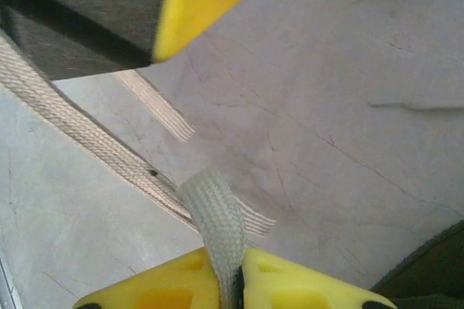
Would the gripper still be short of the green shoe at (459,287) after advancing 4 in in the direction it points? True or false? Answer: false
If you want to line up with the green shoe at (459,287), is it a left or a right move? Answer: right
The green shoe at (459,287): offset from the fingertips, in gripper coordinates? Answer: right by 4.1 in / down by 2.5 in / forward by 1.9 in
